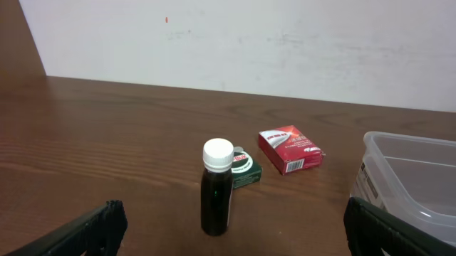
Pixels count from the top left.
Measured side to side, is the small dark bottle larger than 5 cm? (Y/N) N.
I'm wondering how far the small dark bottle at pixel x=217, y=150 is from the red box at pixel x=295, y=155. About 17.5 cm.
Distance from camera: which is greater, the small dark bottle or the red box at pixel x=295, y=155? The red box.
